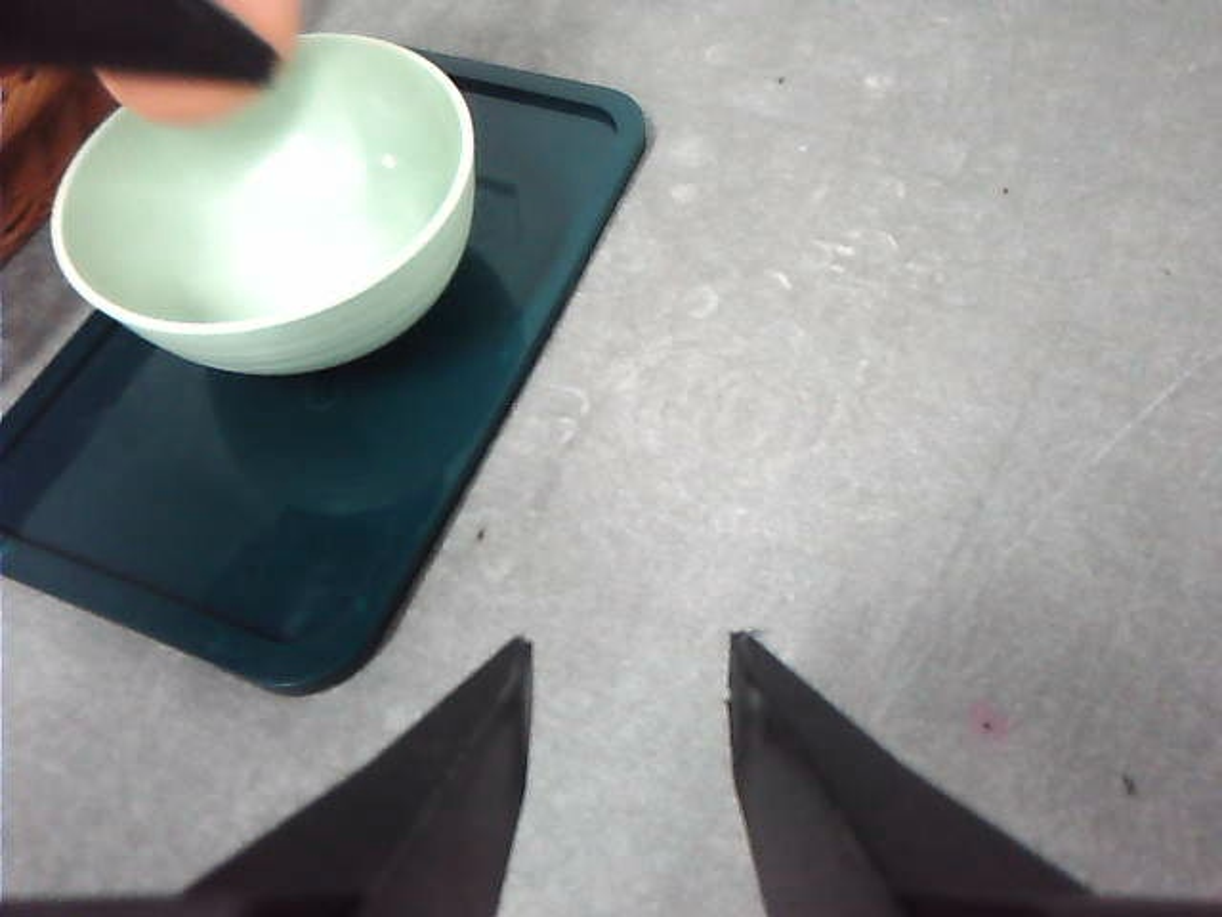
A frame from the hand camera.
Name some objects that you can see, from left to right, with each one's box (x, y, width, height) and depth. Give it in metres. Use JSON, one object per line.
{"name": "dark green tray", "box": [0, 55, 645, 638], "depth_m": 0.274}
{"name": "brown wicker basket", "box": [0, 67, 115, 197], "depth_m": 0.321}
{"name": "light green bowl", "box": [52, 34, 422, 340], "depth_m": 0.328}

